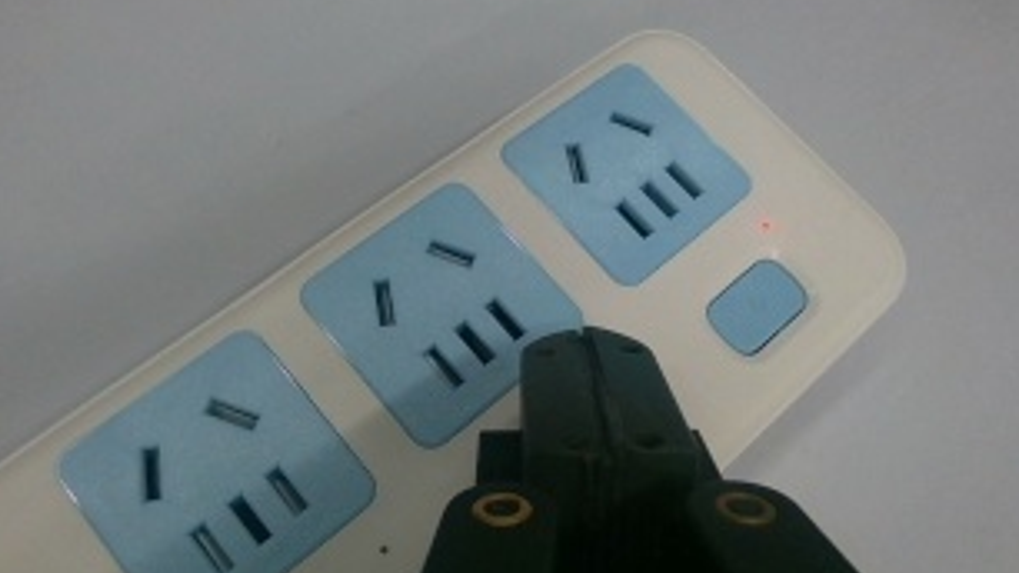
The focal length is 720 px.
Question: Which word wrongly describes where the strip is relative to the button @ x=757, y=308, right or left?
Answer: right

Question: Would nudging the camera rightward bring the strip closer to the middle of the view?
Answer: no

